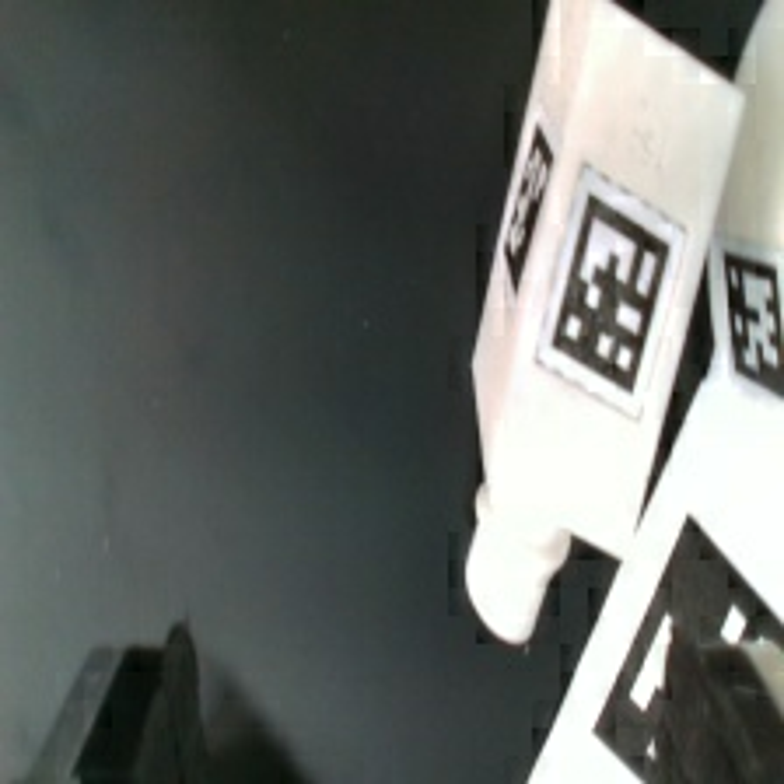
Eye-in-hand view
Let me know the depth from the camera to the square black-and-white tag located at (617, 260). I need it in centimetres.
12.1 centimetres.
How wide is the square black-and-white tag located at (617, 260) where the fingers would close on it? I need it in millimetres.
24 millimetres.
